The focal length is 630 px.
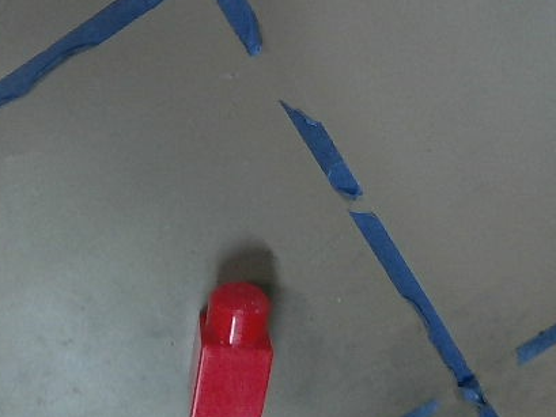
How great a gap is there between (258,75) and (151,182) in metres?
0.062

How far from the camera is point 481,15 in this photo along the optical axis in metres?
0.260

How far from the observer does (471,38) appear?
0.860ft

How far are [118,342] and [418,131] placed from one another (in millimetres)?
160

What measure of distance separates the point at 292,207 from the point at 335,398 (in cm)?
9.9

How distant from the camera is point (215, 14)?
0.800ft

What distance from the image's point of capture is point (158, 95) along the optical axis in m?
0.249

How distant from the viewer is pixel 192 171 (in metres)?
0.260

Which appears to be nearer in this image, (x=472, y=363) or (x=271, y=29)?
(x=271, y=29)

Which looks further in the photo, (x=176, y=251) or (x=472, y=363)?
(x=472, y=363)

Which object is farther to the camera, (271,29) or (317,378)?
(317,378)

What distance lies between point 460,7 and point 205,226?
137 millimetres

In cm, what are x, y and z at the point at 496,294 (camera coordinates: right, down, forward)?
(10.2, 4.0, 29.9)

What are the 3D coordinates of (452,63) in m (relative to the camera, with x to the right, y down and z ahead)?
(0.072, -0.060, 0.264)

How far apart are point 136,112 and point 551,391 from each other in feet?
0.798

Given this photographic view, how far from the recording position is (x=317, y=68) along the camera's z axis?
0.256m

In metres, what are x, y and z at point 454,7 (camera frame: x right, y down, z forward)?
(0.071, -0.081, 0.257)

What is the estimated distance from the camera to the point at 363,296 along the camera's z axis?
28.9cm

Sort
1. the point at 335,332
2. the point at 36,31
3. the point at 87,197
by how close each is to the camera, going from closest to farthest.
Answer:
the point at 36,31 → the point at 87,197 → the point at 335,332

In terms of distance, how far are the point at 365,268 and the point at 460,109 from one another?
8.0 cm

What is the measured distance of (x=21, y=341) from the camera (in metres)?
0.270

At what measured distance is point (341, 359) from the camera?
0.973 feet

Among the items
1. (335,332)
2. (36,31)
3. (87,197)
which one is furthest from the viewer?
(335,332)
